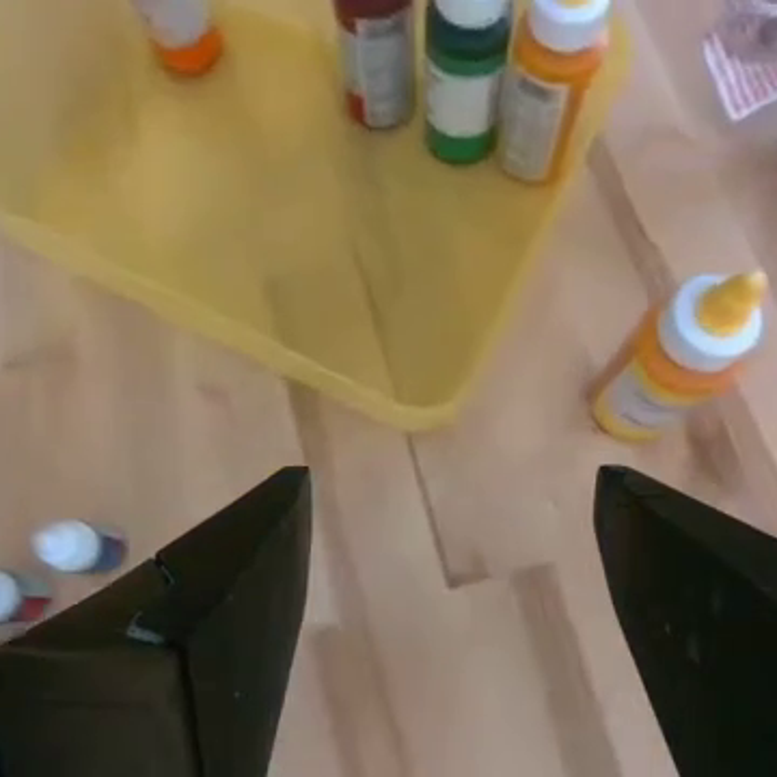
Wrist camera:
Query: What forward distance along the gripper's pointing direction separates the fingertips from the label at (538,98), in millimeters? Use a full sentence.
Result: The approach-axis offset between the TCP and the label at (538,98) is 203 millimeters.
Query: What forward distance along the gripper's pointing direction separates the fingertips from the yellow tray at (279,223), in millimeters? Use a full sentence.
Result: The approach-axis offset between the TCP and the yellow tray at (279,223) is 240 millimeters.
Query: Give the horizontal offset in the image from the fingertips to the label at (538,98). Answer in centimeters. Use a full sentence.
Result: I need to move sideways to line up with the label at (538,98), and the move is 4.3 centimeters right.
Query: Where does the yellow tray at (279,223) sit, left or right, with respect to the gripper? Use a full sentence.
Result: Horizontally, the yellow tray at (279,223) is offset from the gripper to the left.
